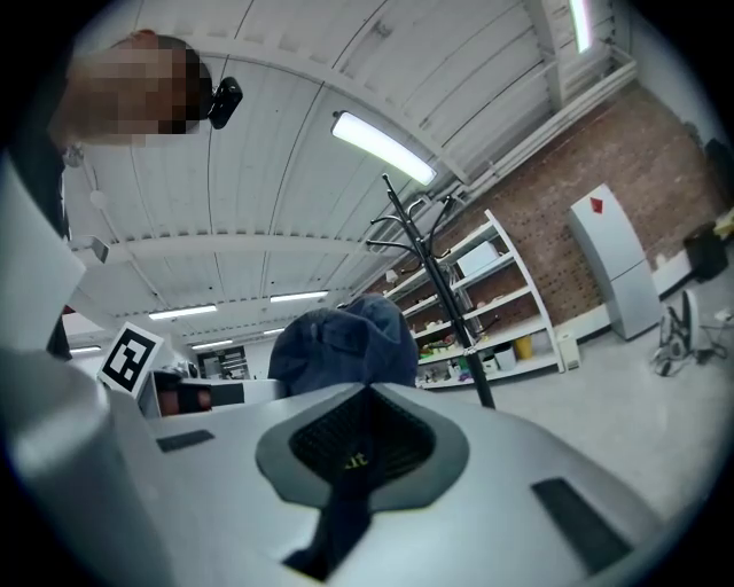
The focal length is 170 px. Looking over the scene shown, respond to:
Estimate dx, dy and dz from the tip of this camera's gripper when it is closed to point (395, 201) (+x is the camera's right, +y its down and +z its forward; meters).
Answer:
(0.123, -0.465, 0.572)

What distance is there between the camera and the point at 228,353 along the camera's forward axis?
4.160m

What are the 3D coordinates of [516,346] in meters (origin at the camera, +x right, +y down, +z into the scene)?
(1.828, 0.605, 1.707)

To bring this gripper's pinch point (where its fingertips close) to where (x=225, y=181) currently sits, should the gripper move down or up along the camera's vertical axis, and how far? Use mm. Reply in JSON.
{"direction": "up", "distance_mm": 1147}

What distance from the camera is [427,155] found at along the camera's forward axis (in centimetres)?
169.2

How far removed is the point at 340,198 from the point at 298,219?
0.594 m

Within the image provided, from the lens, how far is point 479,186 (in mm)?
1907

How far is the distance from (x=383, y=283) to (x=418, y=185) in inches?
89.16

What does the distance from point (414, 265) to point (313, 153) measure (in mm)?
2506

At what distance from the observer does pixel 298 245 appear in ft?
7.588

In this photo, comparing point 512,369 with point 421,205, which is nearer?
point 512,369

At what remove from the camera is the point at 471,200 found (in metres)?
2.165

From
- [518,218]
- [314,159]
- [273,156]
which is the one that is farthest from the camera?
[518,218]

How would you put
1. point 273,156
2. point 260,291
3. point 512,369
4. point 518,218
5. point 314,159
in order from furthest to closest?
1. point 260,291
2. point 518,218
3. point 512,369
4. point 314,159
5. point 273,156

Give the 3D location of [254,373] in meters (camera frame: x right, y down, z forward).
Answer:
(-3.099, 2.058, 4.012)

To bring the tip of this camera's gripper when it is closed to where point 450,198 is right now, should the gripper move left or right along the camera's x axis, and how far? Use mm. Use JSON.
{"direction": "right", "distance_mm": 311}

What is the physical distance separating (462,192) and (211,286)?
427.6cm

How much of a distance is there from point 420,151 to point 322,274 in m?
2.887

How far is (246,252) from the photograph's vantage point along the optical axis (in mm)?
2153

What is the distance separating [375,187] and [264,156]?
133.8 centimetres

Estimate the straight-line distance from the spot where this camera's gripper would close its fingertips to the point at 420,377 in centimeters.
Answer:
328.8

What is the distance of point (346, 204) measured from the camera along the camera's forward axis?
6.956 feet

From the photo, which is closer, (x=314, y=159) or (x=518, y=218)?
(x=314, y=159)

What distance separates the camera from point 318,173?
1549 millimetres

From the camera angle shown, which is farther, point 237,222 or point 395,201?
point 237,222

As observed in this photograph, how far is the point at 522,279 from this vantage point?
6.149ft

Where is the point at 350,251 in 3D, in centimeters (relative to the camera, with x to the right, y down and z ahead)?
(-29.9, -78.4, 288.6)
